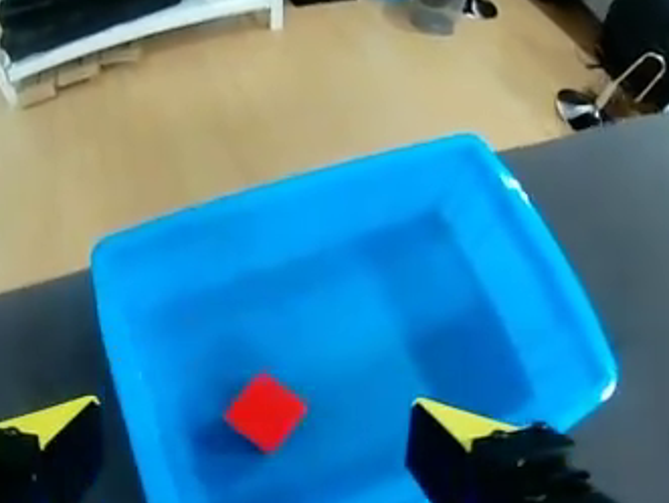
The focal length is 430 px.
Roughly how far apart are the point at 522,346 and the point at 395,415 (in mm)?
92

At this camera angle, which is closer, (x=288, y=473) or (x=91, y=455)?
(x=91, y=455)

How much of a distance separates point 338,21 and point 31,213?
4.574 ft

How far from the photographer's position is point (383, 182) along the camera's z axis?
0.230 metres

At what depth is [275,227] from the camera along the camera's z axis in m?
0.219

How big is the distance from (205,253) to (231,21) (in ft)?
5.450

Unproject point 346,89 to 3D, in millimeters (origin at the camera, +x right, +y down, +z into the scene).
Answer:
(56, -556, 1403)

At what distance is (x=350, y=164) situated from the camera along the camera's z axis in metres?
0.212

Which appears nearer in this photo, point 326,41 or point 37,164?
point 37,164

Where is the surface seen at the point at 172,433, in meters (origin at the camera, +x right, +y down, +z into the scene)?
(-0.083, 0.098, 0.200)

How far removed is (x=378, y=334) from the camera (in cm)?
24.7

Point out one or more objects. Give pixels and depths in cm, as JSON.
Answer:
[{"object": "red cube", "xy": [265, 411], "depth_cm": 18.9}, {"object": "blue plastic box", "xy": [176, 324], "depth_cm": 22.7}]

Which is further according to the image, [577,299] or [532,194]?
[532,194]

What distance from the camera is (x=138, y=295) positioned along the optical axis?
0.208 metres

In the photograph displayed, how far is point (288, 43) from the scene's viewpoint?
1493 mm

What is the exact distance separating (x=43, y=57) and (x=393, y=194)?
153.9 centimetres

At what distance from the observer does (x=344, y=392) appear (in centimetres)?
22.9

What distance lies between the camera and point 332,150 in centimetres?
126.4
